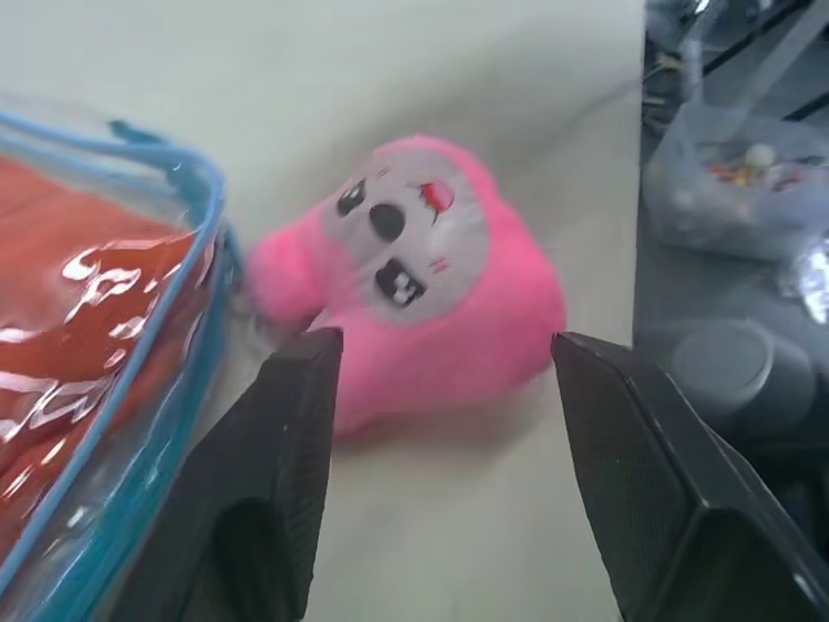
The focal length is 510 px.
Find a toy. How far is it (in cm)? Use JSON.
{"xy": [416, 259], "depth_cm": 15.1}
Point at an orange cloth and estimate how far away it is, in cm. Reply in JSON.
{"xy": [87, 266], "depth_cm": 16.5}
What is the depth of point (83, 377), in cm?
14.7
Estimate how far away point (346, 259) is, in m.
0.16
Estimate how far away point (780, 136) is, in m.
1.06
